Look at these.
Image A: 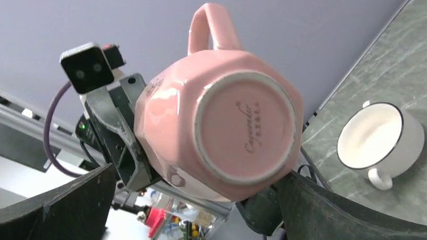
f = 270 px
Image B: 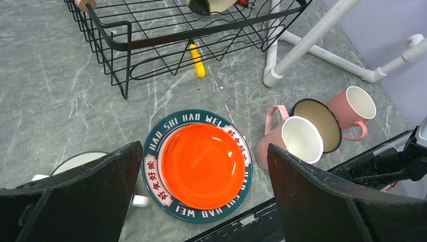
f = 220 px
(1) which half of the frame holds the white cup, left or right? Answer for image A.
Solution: right
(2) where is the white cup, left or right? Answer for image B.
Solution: left
